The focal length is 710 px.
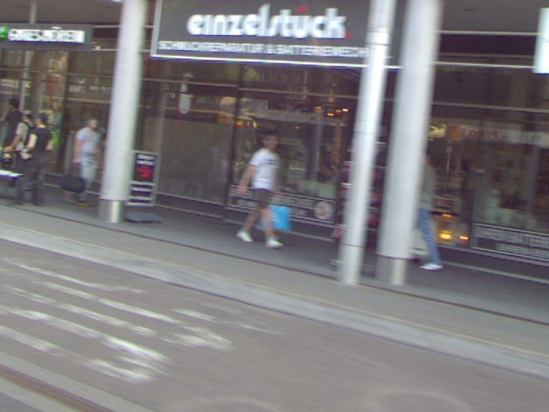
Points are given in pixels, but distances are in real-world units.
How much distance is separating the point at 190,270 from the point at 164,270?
368mm

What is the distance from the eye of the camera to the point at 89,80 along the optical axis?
20.1m

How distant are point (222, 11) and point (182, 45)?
866mm

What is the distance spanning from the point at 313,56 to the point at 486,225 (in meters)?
4.15

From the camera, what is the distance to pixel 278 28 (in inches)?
397

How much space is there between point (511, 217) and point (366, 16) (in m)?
4.44

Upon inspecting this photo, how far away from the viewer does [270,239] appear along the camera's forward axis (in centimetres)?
1128

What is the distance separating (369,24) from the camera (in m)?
9.27

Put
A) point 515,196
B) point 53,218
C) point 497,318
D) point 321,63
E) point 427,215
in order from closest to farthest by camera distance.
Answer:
point 497,318 < point 321,63 < point 427,215 < point 53,218 < point 515,196

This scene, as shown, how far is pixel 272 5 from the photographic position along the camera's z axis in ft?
33.2

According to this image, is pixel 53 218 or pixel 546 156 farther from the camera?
pixel 546 156

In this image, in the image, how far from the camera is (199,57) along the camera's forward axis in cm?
1094

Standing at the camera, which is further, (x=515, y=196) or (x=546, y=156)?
(x=546, y=156)

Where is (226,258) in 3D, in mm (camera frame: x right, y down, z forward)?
(-629, 665, 9577)

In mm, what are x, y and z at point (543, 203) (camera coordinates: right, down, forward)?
(5359, -52, 13749)

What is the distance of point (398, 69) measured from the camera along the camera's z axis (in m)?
9.06

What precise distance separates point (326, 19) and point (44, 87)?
56.4ft

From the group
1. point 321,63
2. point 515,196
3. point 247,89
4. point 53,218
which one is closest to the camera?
point 321,63

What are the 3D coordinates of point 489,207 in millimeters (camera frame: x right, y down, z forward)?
(3628, 24, 11744)

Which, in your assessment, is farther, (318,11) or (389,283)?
(318,11)

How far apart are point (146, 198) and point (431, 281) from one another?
5.27 metres

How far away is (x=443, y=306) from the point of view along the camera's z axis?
7795 mm

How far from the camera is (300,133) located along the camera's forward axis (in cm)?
1548
